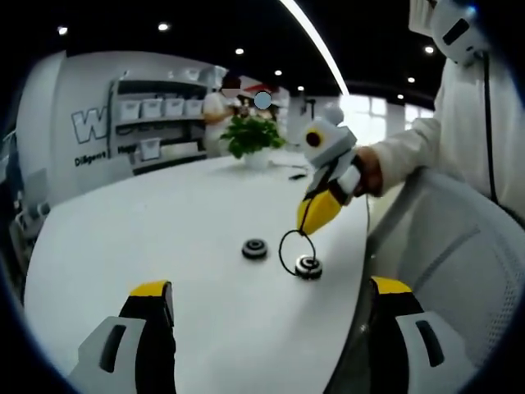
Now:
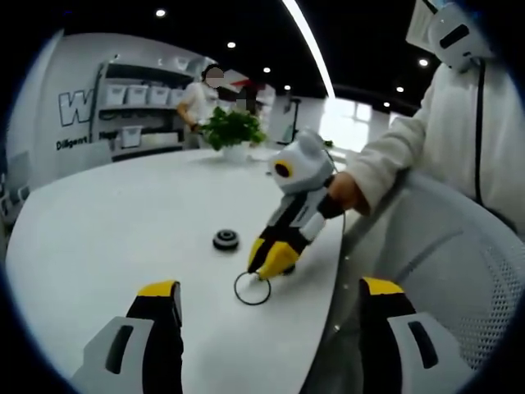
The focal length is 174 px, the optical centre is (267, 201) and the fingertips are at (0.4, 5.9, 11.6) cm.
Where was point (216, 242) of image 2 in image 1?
[245, 252]
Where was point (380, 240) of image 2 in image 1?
[402, 241]
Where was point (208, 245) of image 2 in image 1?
[237, 255]
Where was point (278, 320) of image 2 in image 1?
[305, 325]
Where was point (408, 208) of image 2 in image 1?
[427, 209]
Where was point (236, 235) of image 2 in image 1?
[264, 244]
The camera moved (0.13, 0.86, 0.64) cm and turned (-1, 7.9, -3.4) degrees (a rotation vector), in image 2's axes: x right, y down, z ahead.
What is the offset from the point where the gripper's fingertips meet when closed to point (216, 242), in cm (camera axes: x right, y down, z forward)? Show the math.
Same point in image 1: (245, 252)
Lens distortion: small
With the camera's turn undone = (245, 252) rotated by (1, -7.9, 3.4) degrees = (217, 248)
Disparity in y = 248 − 242 = 6 px, too small to triangulate
Depth by eye ≈ 26.2 cm
Right of the camera ≈ -8.1 cm
Down from the camera ≈ 6.5 cm
From the fingertips = (right, down, depth) − fingertips = (-8.1, 6.5, 26.2) − (0.4, 5.9, 11.6) = (-8.5, 0.6, 14.6) cm
Between the fingers? no
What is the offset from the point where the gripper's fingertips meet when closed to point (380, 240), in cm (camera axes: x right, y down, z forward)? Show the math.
Same point in image 1: (402, 241)
Lens distortion: too large to triangulate
Depth by eye ≈ 25.9 cm
Right of the camera ≈ 20.2 cm
Down from the camera ≈ 7.0 cm
From the fingertips = (right, down, depth) − fingertips = (20.2, 7.0, 25.9) − (0.4, 5.9, 11.6) = (19.8, 1.1, 14.3) cm
Between the fingers? no
